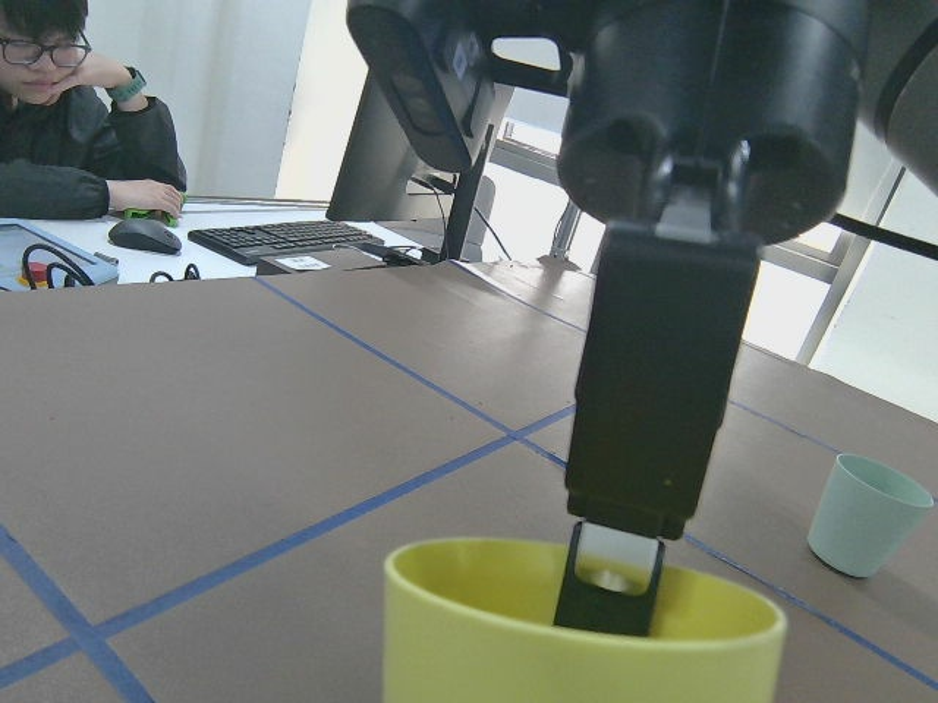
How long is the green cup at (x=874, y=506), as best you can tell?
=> approx. 4.0 in
